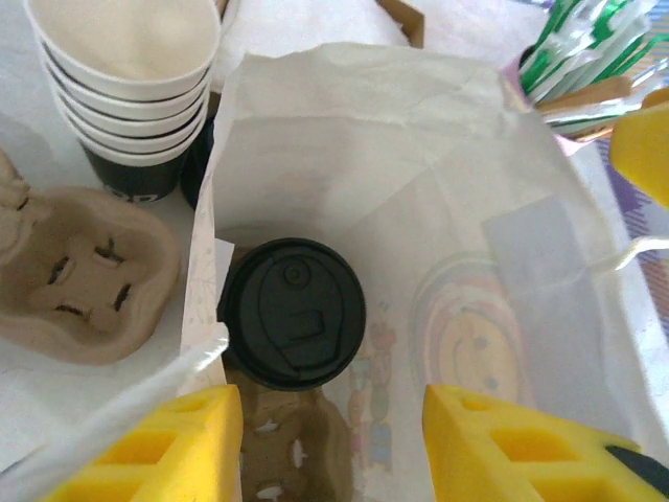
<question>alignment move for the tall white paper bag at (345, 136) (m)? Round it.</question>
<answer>It needs 0.01 meters to the right and 0.04 meters up.</answer>
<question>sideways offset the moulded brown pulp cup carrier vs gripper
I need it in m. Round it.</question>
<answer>0.17 meters to the left, roughly.</answer>
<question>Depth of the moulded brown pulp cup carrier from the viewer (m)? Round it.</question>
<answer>Depth: 0.29 meters.</answer>
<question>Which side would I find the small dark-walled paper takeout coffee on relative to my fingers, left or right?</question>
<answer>I'm going with left.</answer>
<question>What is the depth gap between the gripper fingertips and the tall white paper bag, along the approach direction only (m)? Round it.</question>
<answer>About 0.12 meters, forward only.</answer>
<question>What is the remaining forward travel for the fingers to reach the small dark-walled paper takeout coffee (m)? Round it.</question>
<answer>0.12 meters more.</answer>
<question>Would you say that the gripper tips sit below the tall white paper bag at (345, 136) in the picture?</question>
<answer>Yes.</answer>
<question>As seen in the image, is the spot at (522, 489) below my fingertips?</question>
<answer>Yes.</answer>
